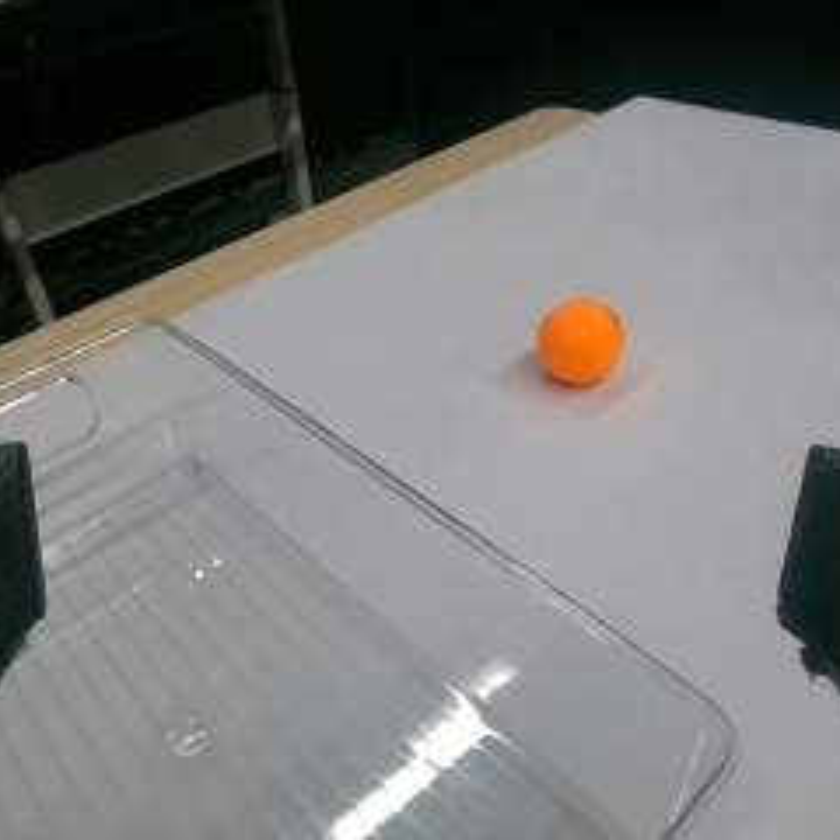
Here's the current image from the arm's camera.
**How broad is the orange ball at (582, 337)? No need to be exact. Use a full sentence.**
A grasp on the orange ball at (582, 337) requires a jaw opening of about 4 cm.

